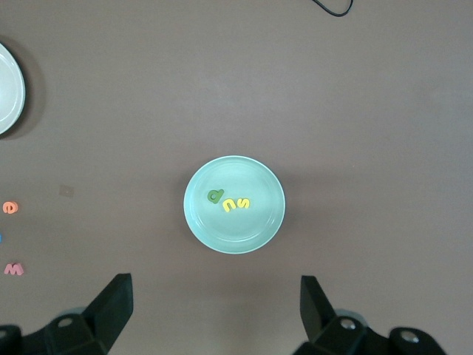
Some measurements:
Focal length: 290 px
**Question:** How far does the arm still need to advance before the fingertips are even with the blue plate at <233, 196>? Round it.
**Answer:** 41 centimeters along the approach axis.

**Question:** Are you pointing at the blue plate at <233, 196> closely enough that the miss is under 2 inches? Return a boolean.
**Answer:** True

